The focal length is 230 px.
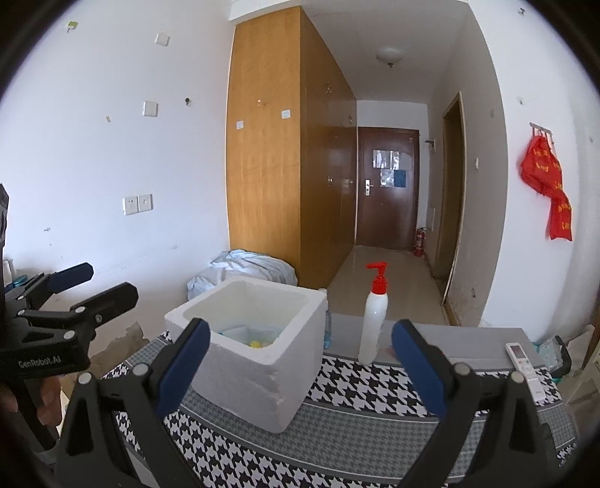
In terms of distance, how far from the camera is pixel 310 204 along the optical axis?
63.81 inches

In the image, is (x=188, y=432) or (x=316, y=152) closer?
(x=188, y=432)

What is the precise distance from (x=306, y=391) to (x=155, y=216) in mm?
1182

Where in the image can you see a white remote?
(522, 360)

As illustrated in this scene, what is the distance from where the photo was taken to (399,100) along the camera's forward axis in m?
2.877

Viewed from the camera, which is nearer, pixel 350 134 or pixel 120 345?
pixel 120 345

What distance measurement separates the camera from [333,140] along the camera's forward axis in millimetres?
2036

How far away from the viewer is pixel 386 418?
0.272m

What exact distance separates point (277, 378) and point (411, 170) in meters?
3.809

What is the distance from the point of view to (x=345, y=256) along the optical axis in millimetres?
3190

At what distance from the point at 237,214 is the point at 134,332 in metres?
1.080

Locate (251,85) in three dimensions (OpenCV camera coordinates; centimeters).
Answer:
(-34.6, -121.0, 128.8)

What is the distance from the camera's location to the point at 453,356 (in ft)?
1.242

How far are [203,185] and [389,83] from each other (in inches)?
112.15

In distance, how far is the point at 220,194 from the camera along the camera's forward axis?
155.4 centimetres

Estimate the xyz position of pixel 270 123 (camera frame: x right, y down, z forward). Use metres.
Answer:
(-0.197, -0.876, 1.338)

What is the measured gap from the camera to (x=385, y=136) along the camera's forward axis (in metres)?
3.200

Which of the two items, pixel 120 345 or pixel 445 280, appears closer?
pixel 120 345
